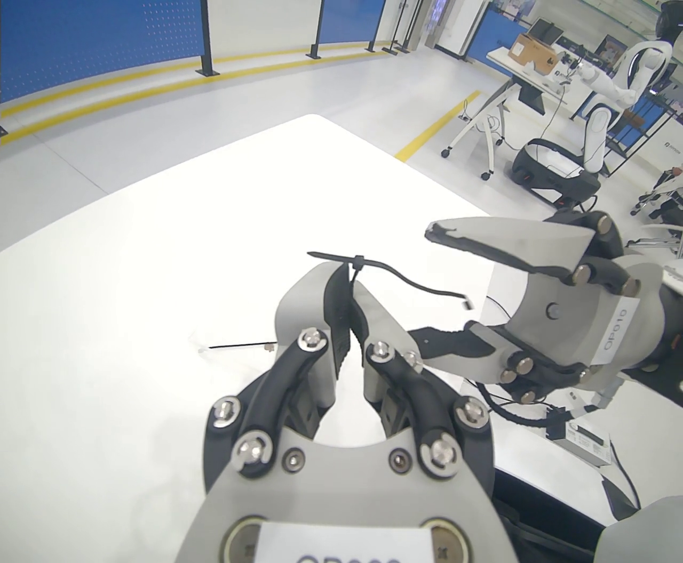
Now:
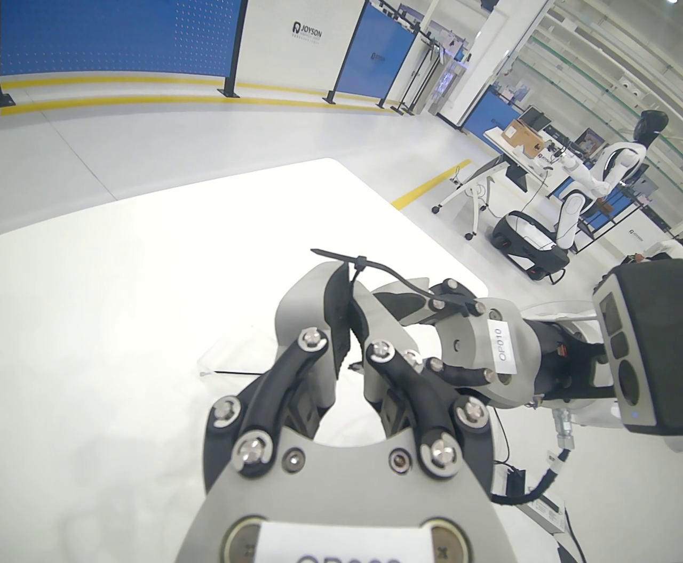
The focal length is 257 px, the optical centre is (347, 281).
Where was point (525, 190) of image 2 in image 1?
[542, 112]
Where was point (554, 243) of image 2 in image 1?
[581, 168]
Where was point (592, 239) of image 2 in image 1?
[625, 158]
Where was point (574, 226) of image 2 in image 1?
[602, 146]
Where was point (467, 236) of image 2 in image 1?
[484, 177]
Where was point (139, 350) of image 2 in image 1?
[137, 337]
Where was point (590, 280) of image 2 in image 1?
[626, 204]
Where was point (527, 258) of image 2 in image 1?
[553, 190]
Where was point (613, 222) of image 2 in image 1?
[646, 135]
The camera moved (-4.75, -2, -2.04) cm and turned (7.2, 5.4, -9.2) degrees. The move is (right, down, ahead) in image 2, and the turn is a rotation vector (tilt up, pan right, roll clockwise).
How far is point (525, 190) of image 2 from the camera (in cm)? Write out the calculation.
Match in image 1: (542, 112)
Lens distortion: too large to triangulate
Depth ≈ 206.5 cm
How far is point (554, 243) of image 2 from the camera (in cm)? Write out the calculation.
Match in image 1: (581, 168)
Lens distortion: too large to triangulate
Depth ≈ 226.7 cm
